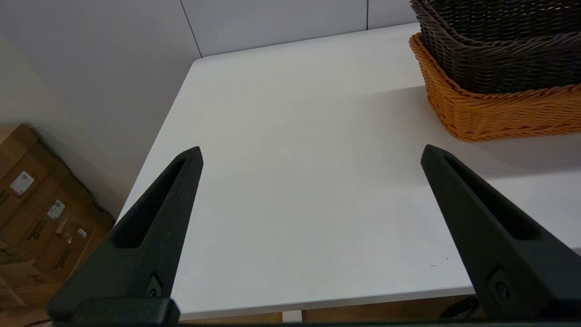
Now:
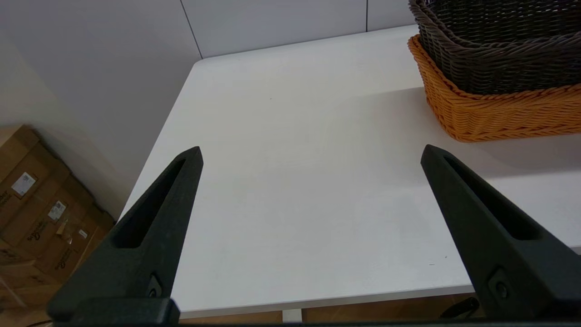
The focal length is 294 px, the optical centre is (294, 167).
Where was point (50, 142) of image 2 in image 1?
[49, 141]
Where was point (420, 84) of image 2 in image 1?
[421, 83]
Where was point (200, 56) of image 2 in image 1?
[200, 55]
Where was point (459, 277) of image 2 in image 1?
[461, 278]
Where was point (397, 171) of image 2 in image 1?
[398, 171]
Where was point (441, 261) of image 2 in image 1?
[443, 262]
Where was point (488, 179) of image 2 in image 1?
[489, 179]
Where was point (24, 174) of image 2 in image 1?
[23, 173]
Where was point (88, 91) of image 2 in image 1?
[86, 90]
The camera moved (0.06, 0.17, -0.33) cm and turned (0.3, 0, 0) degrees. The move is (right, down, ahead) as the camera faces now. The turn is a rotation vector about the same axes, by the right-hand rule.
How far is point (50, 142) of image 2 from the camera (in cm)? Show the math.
Same point in image 1: (49, 141)
Lens distortion: small
With the camera's turn undone = (49, 141) rotated by (-0.3, 0, 0) degrees = (49, 143)
Disparity in x = 49 - 50 = -1 px, too small to triangulate
Depth by eye ≈ 83.4 cm
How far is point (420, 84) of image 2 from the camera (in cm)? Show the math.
Same point in image 1: (421, 83)
Lens distortion: small
With the camera's turn undone = (421, 83) rotated by (-0.3, 0, 0) degrees = (421, 85)
Disparity in x = 421 - 420 = 1 px, too small to triangulate
Depth by eye ≈ 49.2 cm
